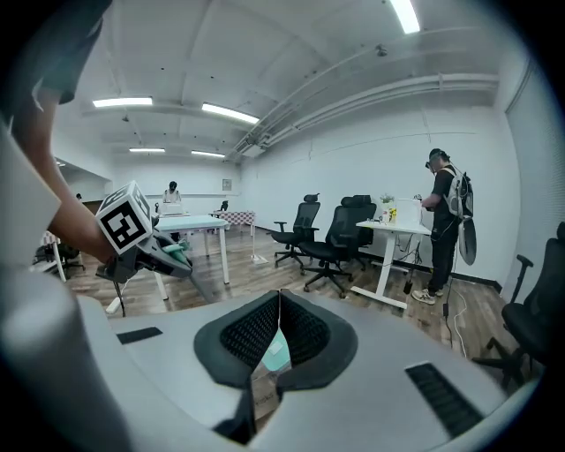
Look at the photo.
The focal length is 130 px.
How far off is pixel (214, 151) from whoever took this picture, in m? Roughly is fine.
4.5 m
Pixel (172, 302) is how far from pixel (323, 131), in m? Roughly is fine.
3.9 m
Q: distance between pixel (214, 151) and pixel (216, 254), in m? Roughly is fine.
4.3 m
